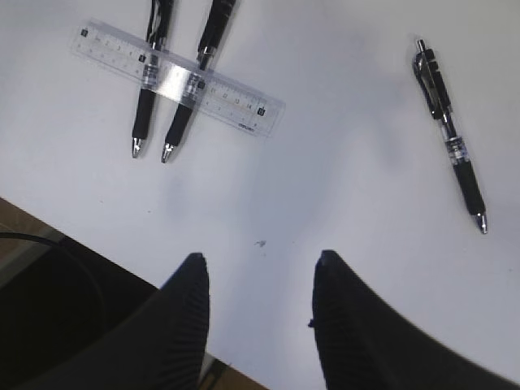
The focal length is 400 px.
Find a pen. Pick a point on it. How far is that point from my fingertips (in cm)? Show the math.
Where the fingertips would meet: at (257, 263), depth ≈ 12.1 cm
Pen: at (426, 72), depth ≈ 28.8 cm
Forward = object depth − fingertip depth = 28.8 − 12.1 = 16.7 cm
Right of the fingertips ≈ 12.0 cm
Down from the fingertips ≈ -10.2 cm
Distance = √(forward² + right² + down²) = √(16.7² + 12.0² + (-10.2)²) = 23.0 cm
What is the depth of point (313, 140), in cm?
30.5
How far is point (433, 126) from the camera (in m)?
0.296
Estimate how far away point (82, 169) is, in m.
0.324
